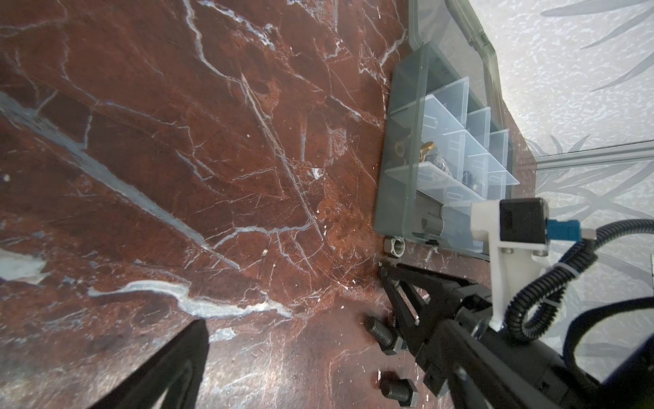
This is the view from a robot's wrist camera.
Query: Find the displacement vector from the gripper fingertips to the black screw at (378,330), in cm, with components along the camera axes, x right, y down, z forward.
Result: 5.4, 6.9, 13.9
Query: Starting at the gripper's fingertips, how far do you go along each camera axis (x right, y down, z forward) to get to the silver nut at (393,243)? Answer in cm as x, y, z.
Result: 7.8, -0.8, 16.6
